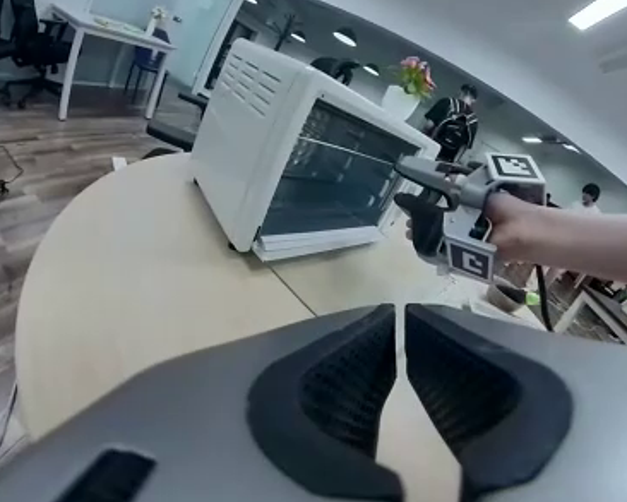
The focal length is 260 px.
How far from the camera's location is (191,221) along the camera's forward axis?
1.348 feet

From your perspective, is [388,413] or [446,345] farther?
[388,413]

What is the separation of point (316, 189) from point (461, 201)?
422mm

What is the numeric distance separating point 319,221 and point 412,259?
25.6 cm

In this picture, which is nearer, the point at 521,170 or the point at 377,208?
the point at 521,170

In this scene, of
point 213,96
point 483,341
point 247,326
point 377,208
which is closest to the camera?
point 483,341

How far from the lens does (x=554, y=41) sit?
157.1 centimetres

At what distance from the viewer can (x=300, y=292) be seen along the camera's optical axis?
0.388 metres

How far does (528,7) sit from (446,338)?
4.063m

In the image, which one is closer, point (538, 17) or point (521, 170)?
point (521, 170)

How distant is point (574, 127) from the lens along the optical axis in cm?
202.7

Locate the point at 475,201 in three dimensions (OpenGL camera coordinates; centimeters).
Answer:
(17.2, 4.8, -23.8)

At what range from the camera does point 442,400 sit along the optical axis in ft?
0.287

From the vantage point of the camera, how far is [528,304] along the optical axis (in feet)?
1.497

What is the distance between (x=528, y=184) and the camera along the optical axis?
0.214m

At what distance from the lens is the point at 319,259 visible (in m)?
0.468

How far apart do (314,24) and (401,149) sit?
4601 millimetres

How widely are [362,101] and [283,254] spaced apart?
0.241 metres

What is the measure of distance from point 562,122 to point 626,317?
3.003 meters

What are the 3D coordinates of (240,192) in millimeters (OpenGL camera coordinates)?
(-99, 74, -352)

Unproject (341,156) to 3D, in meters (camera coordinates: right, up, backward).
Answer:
(0.065, 0.241, -0.643)

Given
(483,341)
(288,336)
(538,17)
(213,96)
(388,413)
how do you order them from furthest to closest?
(538,17) > (213,96) > (388,413) > (288,336) > (483,341)

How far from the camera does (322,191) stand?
0.633m
